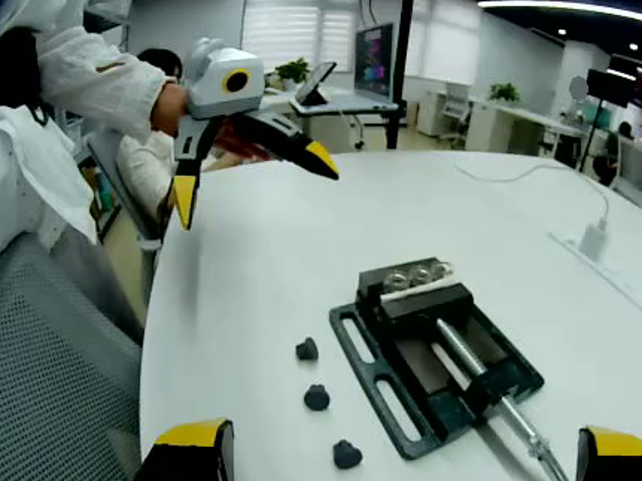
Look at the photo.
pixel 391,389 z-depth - 21.0 centimetres
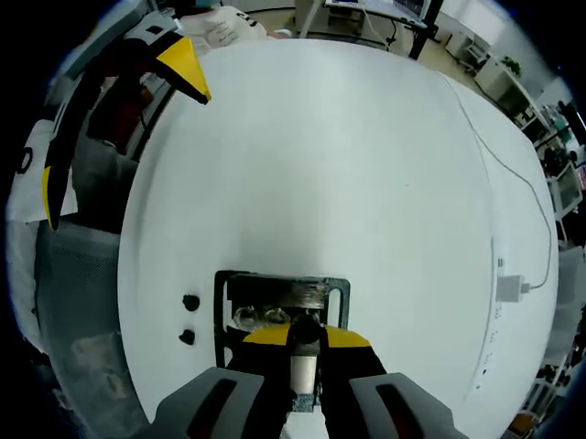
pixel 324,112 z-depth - 22.5 centimetres
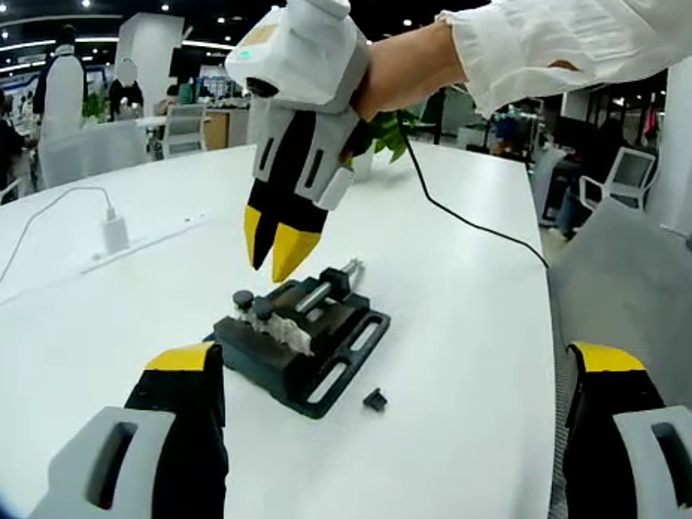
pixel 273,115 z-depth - 21.8 centimetres
